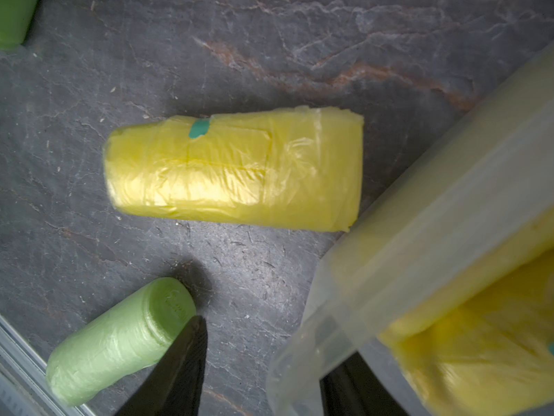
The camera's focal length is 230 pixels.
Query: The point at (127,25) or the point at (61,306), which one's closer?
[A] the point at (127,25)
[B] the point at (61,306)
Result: A
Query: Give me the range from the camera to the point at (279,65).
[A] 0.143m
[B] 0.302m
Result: A
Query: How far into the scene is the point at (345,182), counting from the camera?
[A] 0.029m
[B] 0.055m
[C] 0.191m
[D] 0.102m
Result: D
